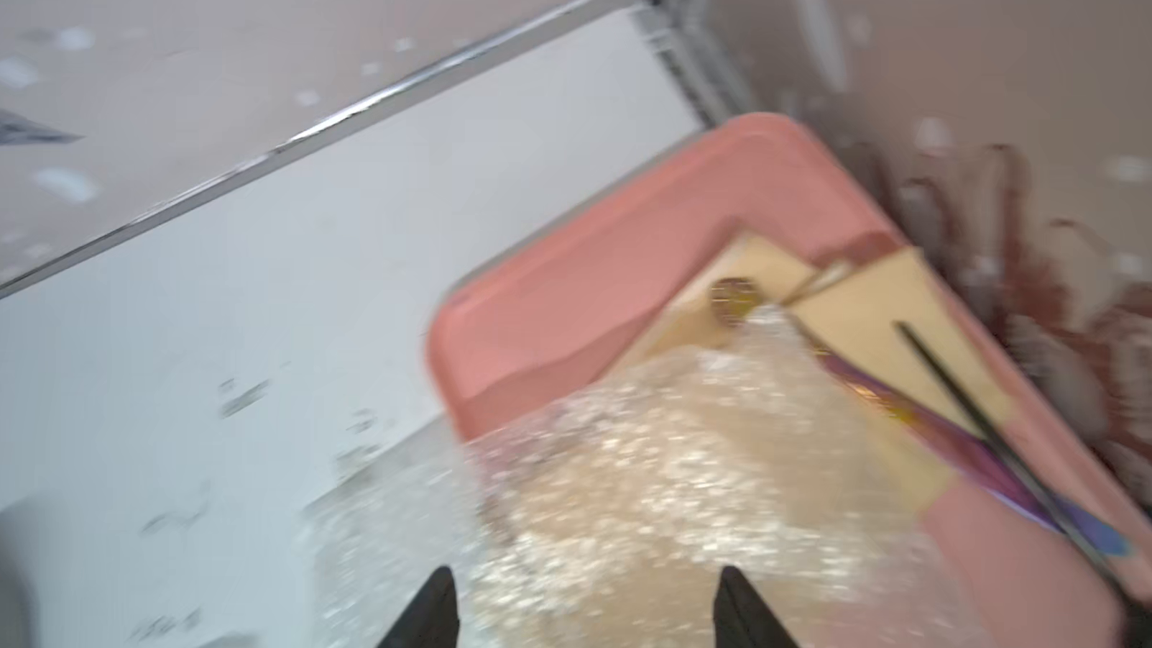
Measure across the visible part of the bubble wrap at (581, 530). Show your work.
Actual size: about 32.1 cm
Opposite edges: (318, 530), (918, 530)
Size in the image = 918 - 318 = 600 px
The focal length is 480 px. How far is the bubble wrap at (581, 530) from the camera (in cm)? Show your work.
Depth = focal length * actual size / size in the image = 480 * 32.1 / 600 = 25.7 cm
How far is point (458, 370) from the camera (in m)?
0.287
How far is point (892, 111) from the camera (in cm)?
29.2
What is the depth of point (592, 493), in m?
0.247
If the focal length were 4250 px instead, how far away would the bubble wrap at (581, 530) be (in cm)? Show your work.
Depth = focal length * actual size / size in the image = 4250 * 32.1 / 600 = 227.4 cm
